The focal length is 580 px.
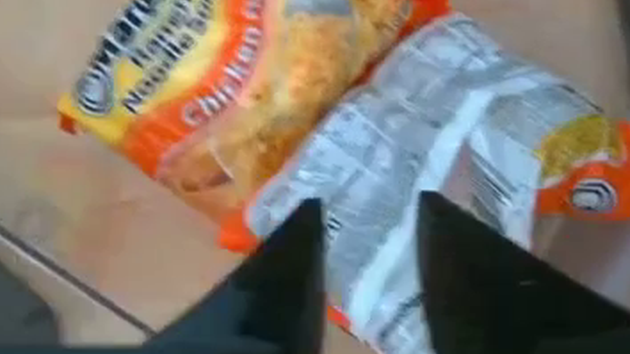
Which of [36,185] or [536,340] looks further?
[36,185]

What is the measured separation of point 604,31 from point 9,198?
0.941 ft

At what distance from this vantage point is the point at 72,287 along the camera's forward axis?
0.280m

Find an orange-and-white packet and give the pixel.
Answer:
(509, 155)

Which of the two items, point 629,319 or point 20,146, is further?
point 20,146

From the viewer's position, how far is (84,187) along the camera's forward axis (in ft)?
0.913

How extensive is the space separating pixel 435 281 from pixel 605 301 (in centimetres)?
2.8

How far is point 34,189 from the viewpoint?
11.17 inches

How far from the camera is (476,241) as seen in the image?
0.084 meters

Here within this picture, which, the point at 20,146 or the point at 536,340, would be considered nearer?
the point at 536,340

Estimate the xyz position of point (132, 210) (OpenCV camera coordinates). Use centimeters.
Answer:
(-8.7, 1.6, 27.4)

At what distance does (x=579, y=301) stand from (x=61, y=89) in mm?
270

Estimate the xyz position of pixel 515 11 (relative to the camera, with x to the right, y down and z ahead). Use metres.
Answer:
(0.085, -0.071, 0.239)

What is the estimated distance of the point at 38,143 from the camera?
0.928 ft

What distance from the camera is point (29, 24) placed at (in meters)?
0.282

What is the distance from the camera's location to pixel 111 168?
0.276 meters

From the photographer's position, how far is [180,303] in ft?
0.890
